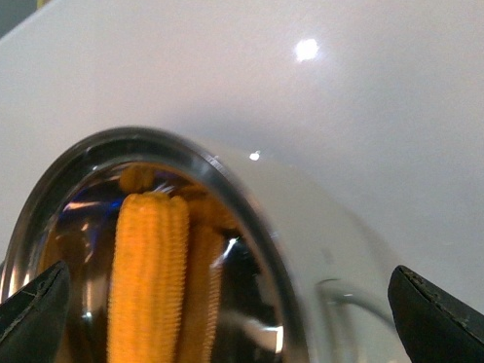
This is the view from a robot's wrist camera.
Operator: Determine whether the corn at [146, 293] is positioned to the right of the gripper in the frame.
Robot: no
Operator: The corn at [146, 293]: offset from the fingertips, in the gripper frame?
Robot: 1.7 in to the left, 4.8 in down and 4.6 in forward
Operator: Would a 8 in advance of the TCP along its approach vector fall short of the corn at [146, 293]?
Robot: no
